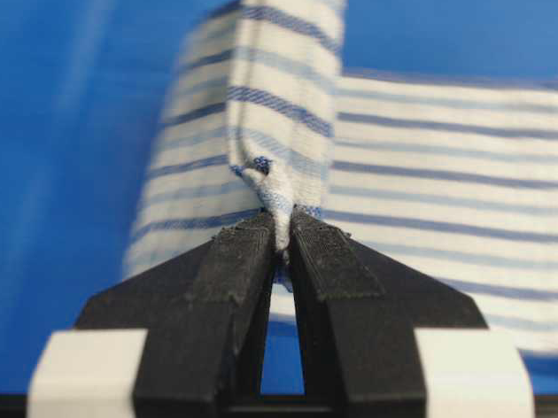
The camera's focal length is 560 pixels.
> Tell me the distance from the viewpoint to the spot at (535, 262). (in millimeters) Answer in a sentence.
Measured from the camera, the spot at (535, 262) is 251 mm away.
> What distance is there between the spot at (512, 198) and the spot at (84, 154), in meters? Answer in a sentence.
The distance of the spot at (512, 198) from the spot at (84, 154) is about 0.217 m.
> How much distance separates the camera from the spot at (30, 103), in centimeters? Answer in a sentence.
The camera sees the spot at (30, 103) at a depth of 31.6 cm.
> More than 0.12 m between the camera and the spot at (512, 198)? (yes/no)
yes
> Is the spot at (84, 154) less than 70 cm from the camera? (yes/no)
yes
